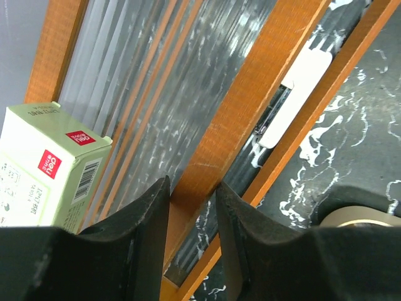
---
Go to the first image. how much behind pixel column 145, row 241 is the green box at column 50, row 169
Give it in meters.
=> 0.064 m.
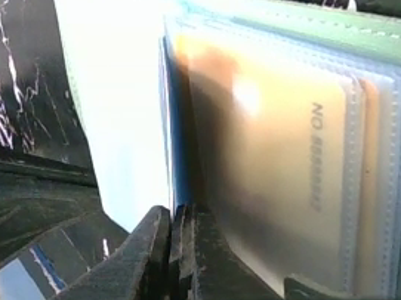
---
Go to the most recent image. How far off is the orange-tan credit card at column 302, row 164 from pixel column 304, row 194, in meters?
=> 0.007 m.
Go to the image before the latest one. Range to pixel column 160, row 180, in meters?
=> 0.136 m.
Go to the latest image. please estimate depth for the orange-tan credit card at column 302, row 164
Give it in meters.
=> 0.124 m.
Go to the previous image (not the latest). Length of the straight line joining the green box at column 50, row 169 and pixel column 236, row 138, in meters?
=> 0.102 m.
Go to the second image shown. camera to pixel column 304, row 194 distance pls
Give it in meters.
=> 0.126 m.
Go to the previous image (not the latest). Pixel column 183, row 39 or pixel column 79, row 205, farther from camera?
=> Pixel column 79, row 205.
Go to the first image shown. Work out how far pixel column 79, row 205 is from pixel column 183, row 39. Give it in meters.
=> 0.120 m.
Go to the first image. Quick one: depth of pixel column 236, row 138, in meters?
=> 0.121 m.
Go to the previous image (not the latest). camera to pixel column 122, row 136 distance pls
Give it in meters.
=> 0.153 m.
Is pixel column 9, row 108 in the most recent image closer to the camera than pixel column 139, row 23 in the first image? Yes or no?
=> No.
